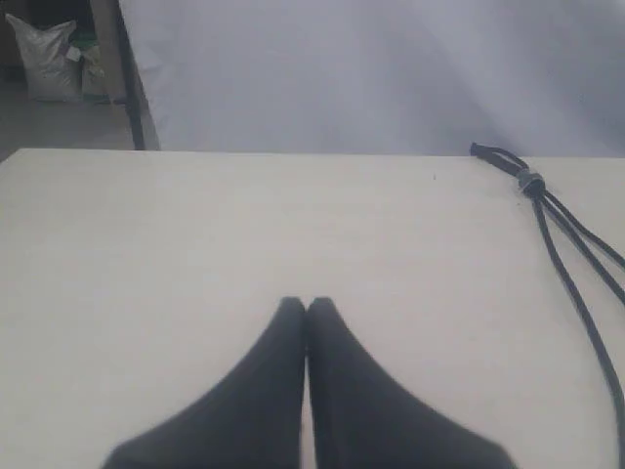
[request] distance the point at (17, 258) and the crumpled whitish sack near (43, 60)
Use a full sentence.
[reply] Taking depth into account, the point at (17, 258) and the crumpled whitish sack near (43, 60) are 3138 mm apart.
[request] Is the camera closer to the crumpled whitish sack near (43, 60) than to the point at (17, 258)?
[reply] No
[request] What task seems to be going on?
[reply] The gripper is over a table and may be about to handle the dark cord, but it isn't holding anything yet, so the task isn't clear.
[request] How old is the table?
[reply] The photo can't show how old the table is.
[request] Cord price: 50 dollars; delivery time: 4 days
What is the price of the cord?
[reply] 50 dollars
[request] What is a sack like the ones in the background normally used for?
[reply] Holding or carrying loose material
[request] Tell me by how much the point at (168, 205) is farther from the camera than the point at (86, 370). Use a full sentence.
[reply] Taking the point at (86, 370) as the reference, the point at (168, 205) is farther away by 215 mm.
